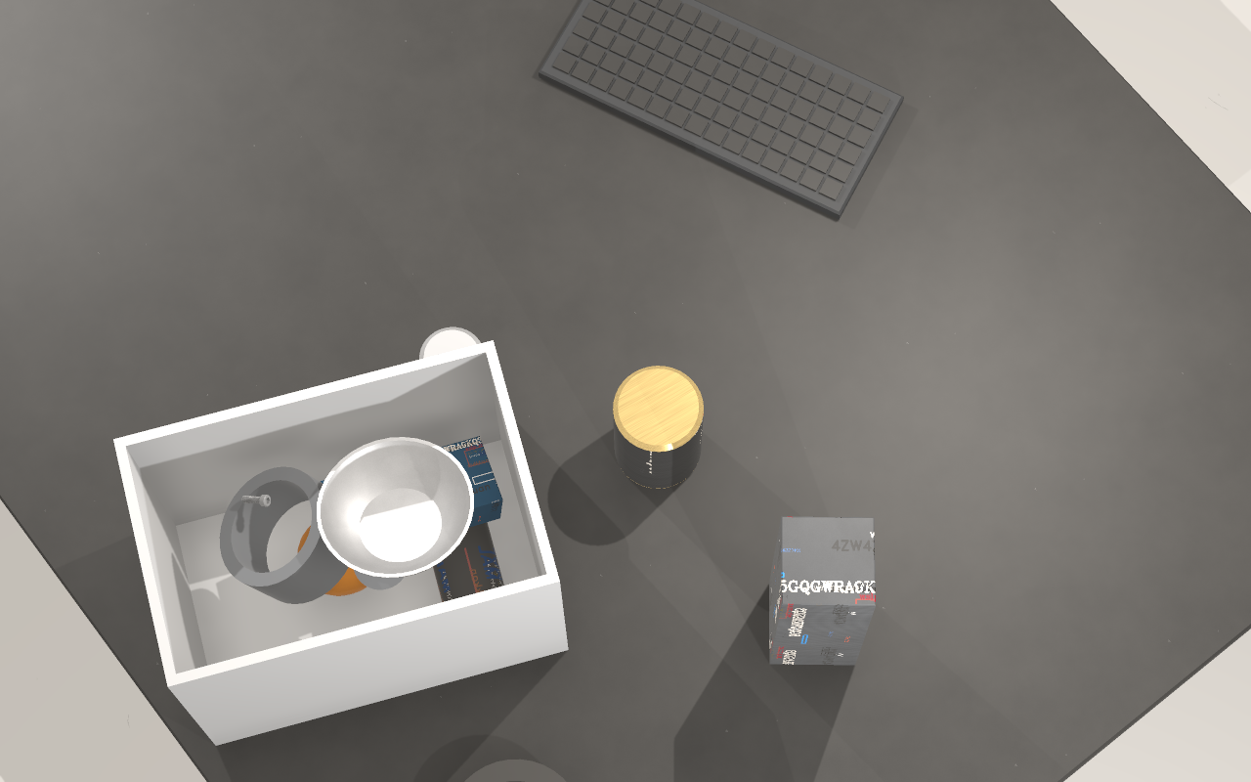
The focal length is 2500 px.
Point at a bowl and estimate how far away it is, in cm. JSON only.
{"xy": [395, 507], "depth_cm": 195.8}
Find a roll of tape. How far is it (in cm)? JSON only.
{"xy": [255, 531], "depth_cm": 199.7}
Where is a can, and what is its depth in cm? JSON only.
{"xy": [658, 426], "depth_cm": 202.9}
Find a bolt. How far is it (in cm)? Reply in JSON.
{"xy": [257, 499], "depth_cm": 196.3}
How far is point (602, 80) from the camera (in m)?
2.23
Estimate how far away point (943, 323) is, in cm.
217.4
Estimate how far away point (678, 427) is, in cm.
202.8
